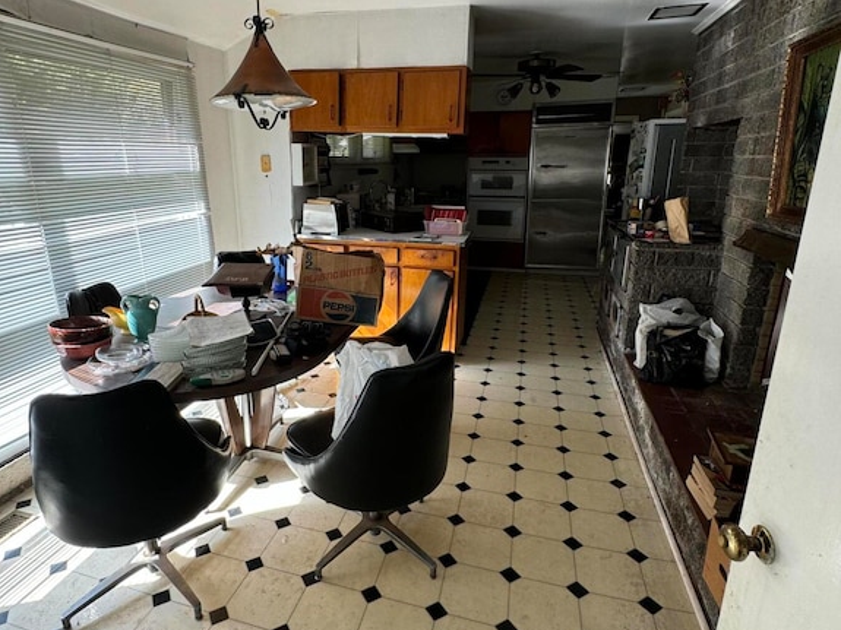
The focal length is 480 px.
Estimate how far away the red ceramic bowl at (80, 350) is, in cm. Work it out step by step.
Opposite edges: (56, 349), (111, 343)
Real size ≈ 22.5 cm
Apparent size = √((111 − 56)² + (349 − 343)²) = 55 px
Depth = focal length × real size / apparent size = 480 × 22.5 / 55 = 196.4 cm
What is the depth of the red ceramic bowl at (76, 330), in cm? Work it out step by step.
Opposite edges: (48, 332), (111, 329)
Real size ≈ 25.9 cm
Apparent size = √((111 − 48)² + (332 − 329)²) = 63 px
Depth = focal length × real size / apparent size = 480 × 25.9 / 63 = 197.3 cm
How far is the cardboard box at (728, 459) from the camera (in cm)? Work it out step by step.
Opposite edges: (731, 433), (731, 486)
Real size ≈ 20.1 cm
Apparent size = 486 − 433 = 53 px
Depth = focal length × real size / apparent size = 480 × 20.1 / 53 = 182.0 cm
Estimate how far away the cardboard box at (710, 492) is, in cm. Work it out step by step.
Opposite edges: (689, 471), (731, 515)
Real size ≈ 22.3 cm
Apparent size = √((731 − 689)² + (515 − 471)²) = 61 px
Depth = focal length × real size / apparent size = 480 × 22.3 / 61 = 175.5 cm
